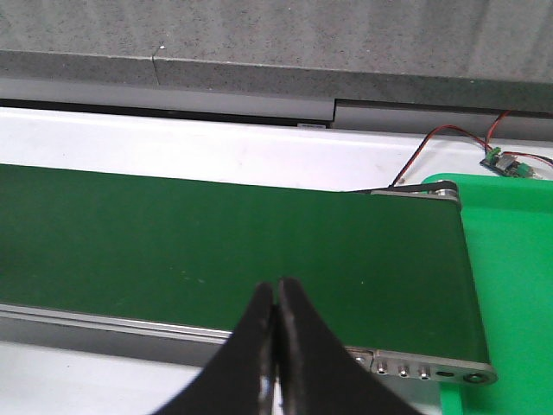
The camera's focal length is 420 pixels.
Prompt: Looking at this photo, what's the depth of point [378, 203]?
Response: About 38.2 centimeters

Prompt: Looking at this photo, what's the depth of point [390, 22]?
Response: About 57.7 centimeters

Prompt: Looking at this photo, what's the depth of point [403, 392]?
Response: About 33.4 centimeters

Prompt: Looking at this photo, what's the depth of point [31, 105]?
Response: About 61.1 centimeters

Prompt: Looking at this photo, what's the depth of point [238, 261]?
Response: About 34.3 centimeters

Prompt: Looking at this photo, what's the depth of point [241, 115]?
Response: About 58.3 centimeters

